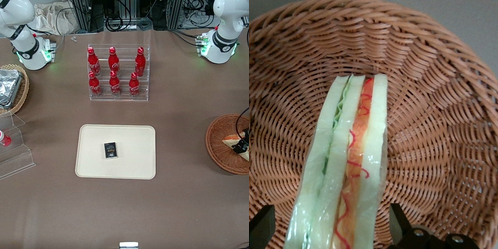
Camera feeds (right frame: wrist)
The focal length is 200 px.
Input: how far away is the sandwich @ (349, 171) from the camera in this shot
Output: approx. 13.8 centimeters
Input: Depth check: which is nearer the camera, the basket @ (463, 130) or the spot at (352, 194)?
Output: the spot at (352, 194)
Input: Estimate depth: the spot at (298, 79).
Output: approx. 19.8 centimeters
